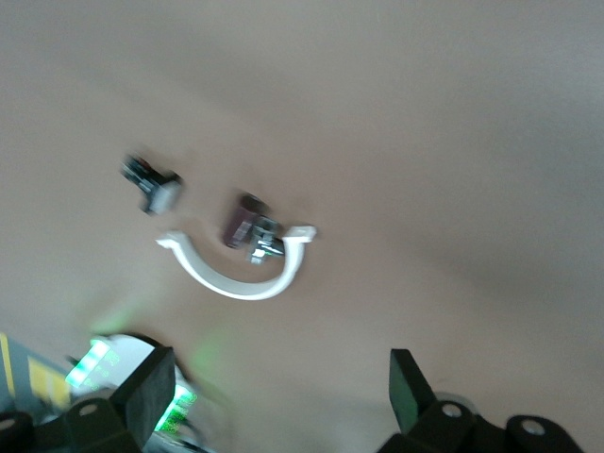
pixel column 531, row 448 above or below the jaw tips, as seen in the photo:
Below.
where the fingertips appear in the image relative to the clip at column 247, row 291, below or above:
Below.
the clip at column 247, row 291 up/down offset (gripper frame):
Down 4.1 centimetres.
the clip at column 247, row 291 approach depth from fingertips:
30.0 centimetres.
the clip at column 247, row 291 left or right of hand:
Left.
